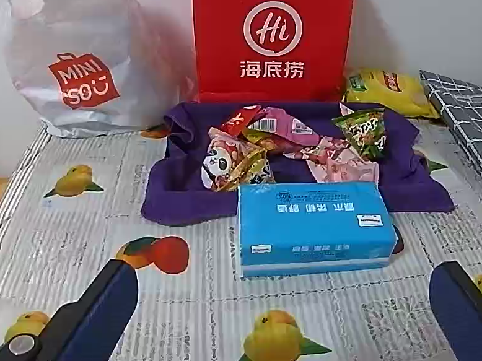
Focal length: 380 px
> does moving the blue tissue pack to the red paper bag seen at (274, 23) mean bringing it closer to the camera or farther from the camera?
farther
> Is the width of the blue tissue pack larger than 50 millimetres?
yes
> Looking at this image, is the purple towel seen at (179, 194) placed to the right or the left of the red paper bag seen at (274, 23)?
left
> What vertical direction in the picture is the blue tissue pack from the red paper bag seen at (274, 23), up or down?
down
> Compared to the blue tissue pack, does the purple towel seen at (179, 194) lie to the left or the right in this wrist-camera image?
left
